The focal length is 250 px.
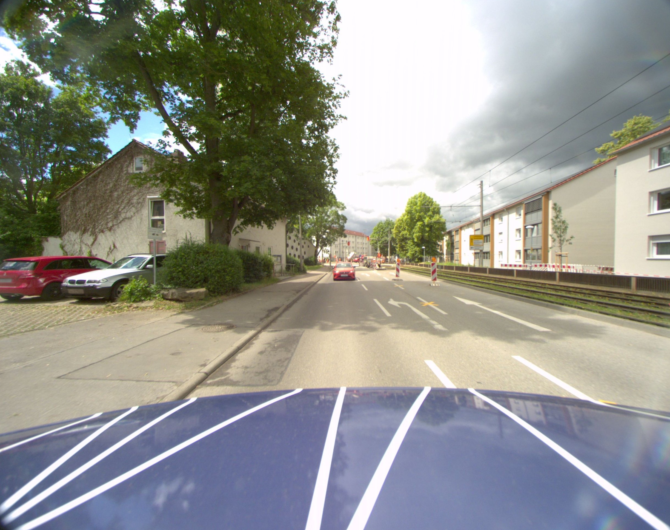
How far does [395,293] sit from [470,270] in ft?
59.4

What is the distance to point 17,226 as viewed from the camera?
669 inches

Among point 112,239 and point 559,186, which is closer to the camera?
point 112,239

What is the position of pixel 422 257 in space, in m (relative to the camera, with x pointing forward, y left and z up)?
(60.43, -21.63, 1.72)

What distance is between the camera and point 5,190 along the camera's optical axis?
18381 millimetres

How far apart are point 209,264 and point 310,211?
5.63 m

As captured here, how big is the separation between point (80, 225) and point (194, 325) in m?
16.8

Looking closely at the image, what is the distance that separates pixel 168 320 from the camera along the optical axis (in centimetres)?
694

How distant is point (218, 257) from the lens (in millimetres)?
9474

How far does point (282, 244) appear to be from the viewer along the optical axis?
26.7 m

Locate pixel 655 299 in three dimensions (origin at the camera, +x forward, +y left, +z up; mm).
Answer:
(9380, -12646, -1353)

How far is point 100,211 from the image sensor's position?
16269 millimetres

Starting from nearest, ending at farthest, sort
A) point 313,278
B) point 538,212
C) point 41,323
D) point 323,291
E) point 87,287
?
point 41,323, point 87,287, point 323,291, point 313,278, point 538,212

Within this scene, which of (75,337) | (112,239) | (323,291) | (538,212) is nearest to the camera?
(75,337)

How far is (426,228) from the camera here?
56562 mm

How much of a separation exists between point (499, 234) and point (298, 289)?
33107 millimetres

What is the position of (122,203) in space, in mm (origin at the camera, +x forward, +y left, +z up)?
(15943, 13159, 3801)

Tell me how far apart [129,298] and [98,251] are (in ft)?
39.7

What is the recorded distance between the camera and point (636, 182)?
586 inches

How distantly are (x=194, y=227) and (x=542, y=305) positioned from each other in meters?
18.2

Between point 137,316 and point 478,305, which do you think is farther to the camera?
point 478,305

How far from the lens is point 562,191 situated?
2292 centimetres
